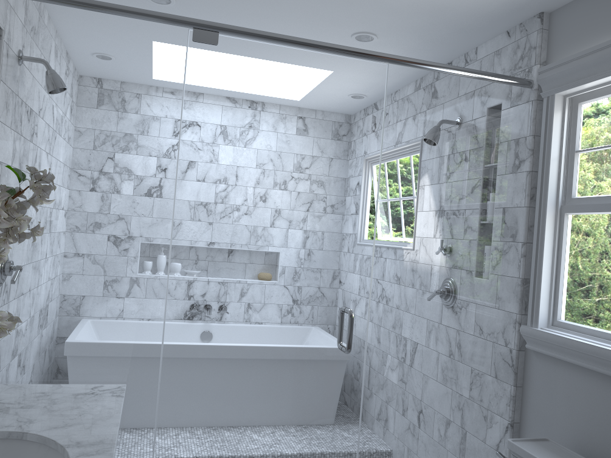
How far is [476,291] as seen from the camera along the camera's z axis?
17.2 feet

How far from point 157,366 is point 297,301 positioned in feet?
6.08

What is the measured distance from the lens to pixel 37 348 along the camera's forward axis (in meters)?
5.05

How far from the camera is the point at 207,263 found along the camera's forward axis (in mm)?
6233

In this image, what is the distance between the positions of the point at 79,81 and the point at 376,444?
557cm

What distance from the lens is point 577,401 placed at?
212 cm

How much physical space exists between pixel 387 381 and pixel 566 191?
3389 millimetres

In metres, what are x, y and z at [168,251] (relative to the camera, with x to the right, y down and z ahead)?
(-1.58, 0.26, 6.22)

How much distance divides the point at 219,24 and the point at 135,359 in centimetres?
370

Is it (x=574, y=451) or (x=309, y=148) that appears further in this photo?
(x=309, y=148)

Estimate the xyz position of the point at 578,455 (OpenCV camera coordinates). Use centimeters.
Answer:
(100, 83, 198)

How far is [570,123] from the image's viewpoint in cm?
236

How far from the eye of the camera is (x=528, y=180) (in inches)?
96.1

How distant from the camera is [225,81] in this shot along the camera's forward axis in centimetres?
704

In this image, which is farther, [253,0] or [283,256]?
[283,256]

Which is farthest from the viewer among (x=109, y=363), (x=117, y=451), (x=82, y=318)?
(x=82, y=318)

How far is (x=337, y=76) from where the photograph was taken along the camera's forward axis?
6.76 metres

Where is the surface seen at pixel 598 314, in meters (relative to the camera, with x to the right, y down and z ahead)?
(6.85, 2.00, 12.61)

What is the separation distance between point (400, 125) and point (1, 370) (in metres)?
4.99

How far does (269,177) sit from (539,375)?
4877 mm

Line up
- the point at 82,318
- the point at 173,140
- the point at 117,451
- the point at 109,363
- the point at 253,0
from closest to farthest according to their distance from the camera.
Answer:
1. the point at 253,0
2. the point at 117,451
3. the point at 109,363
4. the point at 82,318
5. the point at 173,140

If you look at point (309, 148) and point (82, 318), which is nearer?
point (82, 318)

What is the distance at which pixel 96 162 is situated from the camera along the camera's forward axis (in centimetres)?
648
